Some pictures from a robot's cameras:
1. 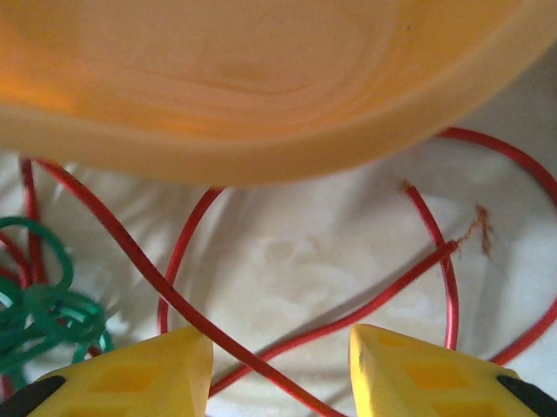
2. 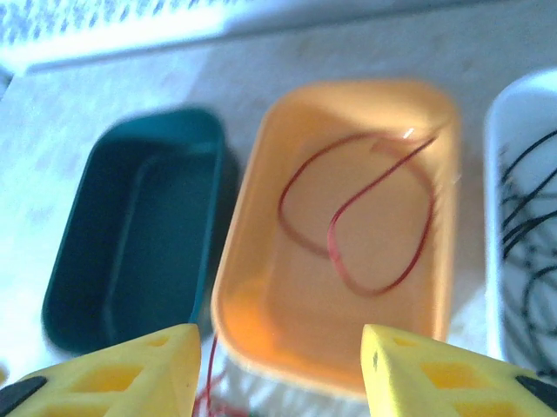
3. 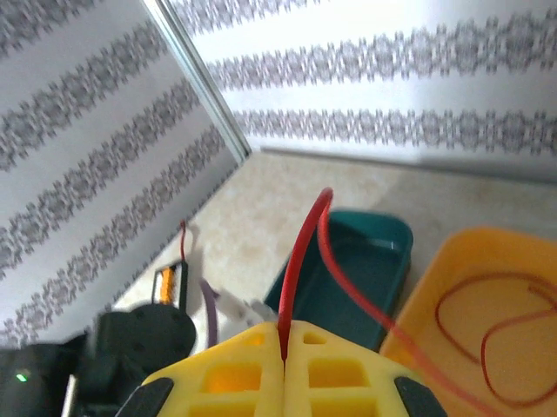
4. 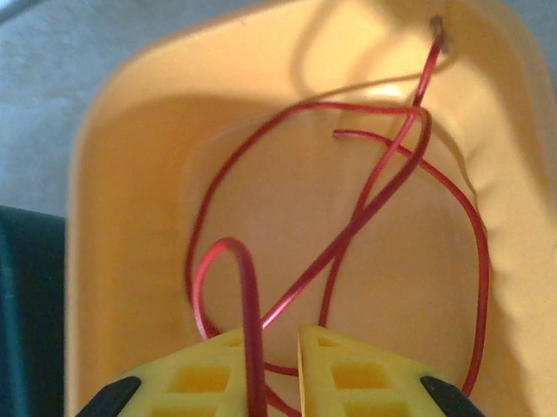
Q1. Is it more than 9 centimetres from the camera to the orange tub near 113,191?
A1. yes

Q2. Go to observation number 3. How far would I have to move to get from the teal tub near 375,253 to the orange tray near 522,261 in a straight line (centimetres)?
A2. 19.0 centimetres

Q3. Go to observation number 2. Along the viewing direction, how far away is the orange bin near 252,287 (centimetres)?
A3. 30.0 centimetres

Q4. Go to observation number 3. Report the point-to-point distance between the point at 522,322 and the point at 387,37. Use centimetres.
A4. 42.2 centimetres

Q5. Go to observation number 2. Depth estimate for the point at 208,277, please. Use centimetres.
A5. 27.7 centimetres

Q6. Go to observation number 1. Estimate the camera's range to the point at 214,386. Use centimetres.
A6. 11.4 centimetres

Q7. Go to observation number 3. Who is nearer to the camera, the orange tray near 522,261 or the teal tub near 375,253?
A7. the orange tray

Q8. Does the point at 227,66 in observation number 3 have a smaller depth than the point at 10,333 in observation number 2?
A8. no

